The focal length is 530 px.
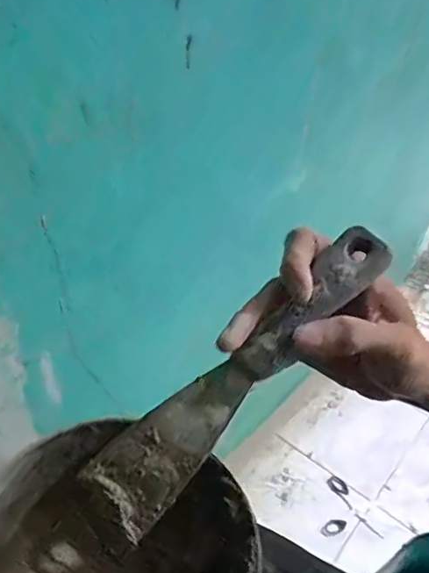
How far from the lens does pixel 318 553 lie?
1020 millimetres

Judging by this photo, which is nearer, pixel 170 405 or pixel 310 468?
pixel 170 405

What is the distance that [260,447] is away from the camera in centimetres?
116.6

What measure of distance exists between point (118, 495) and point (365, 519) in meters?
0.946

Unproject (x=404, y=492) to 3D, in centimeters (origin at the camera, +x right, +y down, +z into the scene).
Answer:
(40.3, 43.8, 110.2)

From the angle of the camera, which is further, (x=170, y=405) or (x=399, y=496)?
(x=399, y=496)

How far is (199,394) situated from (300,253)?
0.092 m

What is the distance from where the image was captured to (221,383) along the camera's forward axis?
27.4cm

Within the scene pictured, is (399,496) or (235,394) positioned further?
(399,496)

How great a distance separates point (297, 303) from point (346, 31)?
1.009 meters

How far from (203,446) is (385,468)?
3.218 ft

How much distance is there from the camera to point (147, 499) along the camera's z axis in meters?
0.264

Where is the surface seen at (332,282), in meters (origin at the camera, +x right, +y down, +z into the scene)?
(0.061, -0.001, 0.274)

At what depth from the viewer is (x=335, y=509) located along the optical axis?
1.081 meters

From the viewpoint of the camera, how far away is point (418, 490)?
1.107 metres

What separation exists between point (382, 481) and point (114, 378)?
717 mm

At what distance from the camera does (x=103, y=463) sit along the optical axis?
278mm

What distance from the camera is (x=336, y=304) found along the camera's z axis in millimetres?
275

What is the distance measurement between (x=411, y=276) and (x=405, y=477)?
0.707 m

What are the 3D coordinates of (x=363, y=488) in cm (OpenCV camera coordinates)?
(31.9, 43.4, 111.2)

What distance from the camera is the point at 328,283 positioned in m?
0.275
